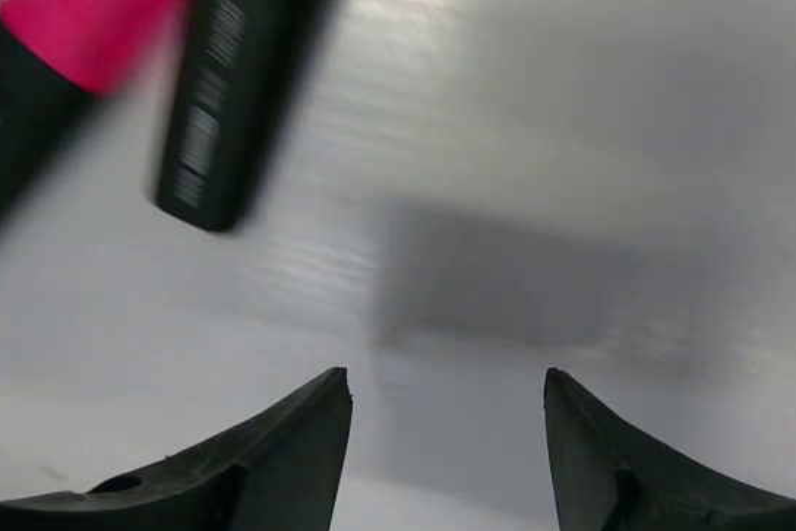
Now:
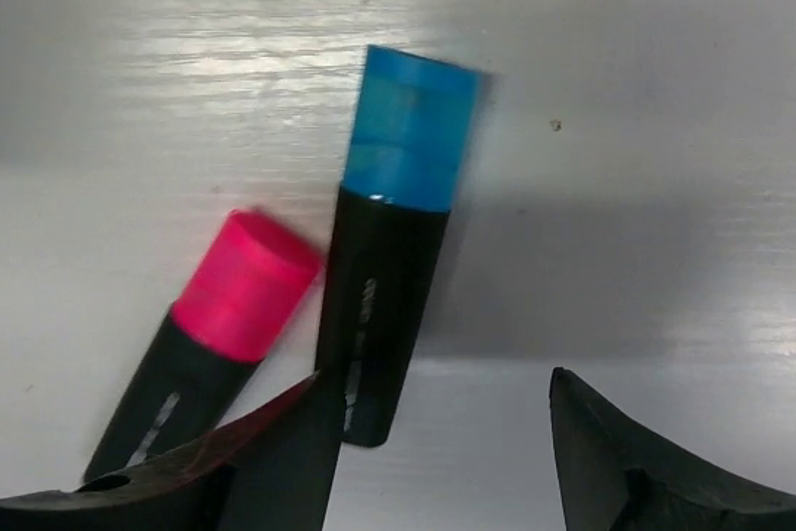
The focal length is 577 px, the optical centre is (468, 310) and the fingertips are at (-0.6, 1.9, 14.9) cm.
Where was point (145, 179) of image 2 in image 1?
out of view
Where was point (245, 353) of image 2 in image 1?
[82, 76]
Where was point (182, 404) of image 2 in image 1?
[1, 131]
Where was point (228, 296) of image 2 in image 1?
out of view
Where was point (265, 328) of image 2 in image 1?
[111, 50]
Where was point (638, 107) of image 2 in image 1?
out of view
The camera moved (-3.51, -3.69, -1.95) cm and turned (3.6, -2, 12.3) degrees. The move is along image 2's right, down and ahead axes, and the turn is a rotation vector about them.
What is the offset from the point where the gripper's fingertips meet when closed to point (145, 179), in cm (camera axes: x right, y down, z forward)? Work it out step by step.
Same point in image 1: out of view, so can't triangulate
Estimated depth ≈ 14.6 cm
Right of the camera ≈ -8.3 cm
Down from the camera ≈ -3.4 cm
From the fingertips = (right, down, depth) − fingertips = (-8.3, -3.4, 14.6) − (-0.6, 1.9, 14.9) = (-7.7, -5.3, -0.3) cm
Between the fingers? no
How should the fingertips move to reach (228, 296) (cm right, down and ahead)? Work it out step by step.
Same point in image 1: out of view, so can't triangulate
Estimated depth ≈ 14.1 cm
Right of the camera = (x − centre x) × depth ÷ focal length = (228 − 468) × 14.1 ÷ 577 = -5.9 cm
Down from the camera = (y − centre y) × depth ÷ focal length = (296 − 310) × 14.1 ÷ 577 = -0.3 cm
From the fingertips = (right, down, depth) − fingertips = (-5.9, -0.3, 14.1) − (-0.6, 1.9, 14.9) = (-5.3, -2.2, -0.8) cm
Between the fingers? no
